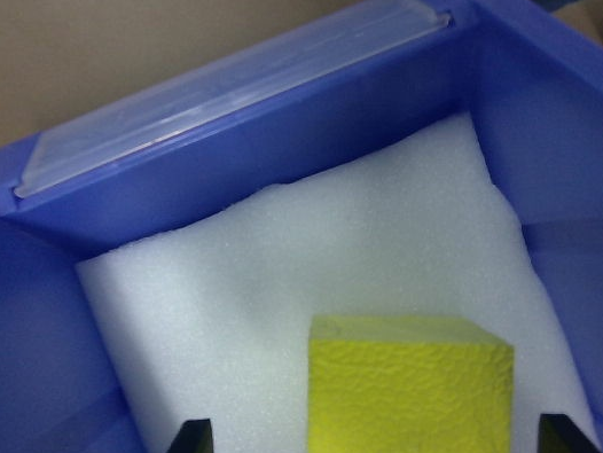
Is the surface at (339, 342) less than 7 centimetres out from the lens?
no

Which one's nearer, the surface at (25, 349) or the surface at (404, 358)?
the surface at (404, 358)

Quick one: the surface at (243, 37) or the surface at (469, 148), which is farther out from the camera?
the surface at (243, 37)

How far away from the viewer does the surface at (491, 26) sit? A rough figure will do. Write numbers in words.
seventeen centimetres

